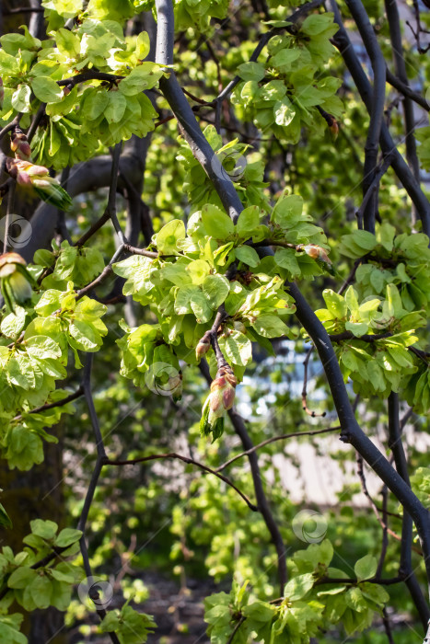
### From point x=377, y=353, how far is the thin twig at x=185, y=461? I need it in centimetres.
approx 12.2 cm

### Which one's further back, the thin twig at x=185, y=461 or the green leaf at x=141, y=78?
The farther one is the thin twig.

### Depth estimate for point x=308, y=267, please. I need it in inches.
I'd estimate 16.2 in.

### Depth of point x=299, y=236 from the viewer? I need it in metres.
Close to 0.412 m.

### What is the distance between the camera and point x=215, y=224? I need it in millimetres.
I'd estimate 398 mm.

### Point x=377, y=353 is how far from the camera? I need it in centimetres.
Somewhere near 44.4 cm.

